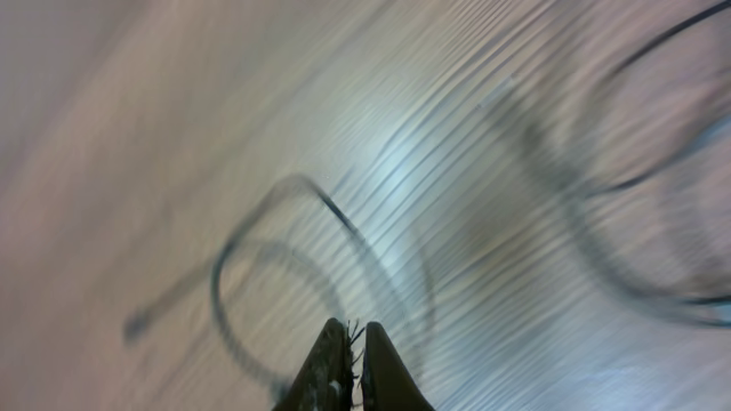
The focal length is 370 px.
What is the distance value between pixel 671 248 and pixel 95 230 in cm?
50.1

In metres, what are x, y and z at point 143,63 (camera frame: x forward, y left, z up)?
(0.351, 0.209, 0.134)

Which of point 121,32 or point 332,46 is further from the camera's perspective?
point 121,32

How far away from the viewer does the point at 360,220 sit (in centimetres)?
31.3

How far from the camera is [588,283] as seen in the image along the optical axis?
10.97 inches

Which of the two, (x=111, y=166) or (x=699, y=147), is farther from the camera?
(x=111, y=166)

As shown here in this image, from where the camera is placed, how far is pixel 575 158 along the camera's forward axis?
27.9cm

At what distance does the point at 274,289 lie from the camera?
1.082ft

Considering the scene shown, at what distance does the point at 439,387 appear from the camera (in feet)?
0.994

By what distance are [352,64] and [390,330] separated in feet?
0.740

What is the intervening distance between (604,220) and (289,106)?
268mm

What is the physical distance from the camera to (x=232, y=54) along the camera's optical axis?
33.3 centimetres

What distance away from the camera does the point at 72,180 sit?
371 mm

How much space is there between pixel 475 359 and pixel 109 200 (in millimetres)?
370

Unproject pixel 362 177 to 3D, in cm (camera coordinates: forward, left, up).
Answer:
(31.2, 0.0, 2.2)

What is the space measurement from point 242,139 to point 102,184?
15.8 cm

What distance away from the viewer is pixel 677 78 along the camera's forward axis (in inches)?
10.39

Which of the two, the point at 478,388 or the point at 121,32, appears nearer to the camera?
the point at 478,388

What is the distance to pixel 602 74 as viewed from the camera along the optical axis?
0.898 feet

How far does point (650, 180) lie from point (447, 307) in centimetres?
17.7

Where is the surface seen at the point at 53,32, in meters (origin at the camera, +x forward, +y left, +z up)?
(0.350, 0.294, 0.163)
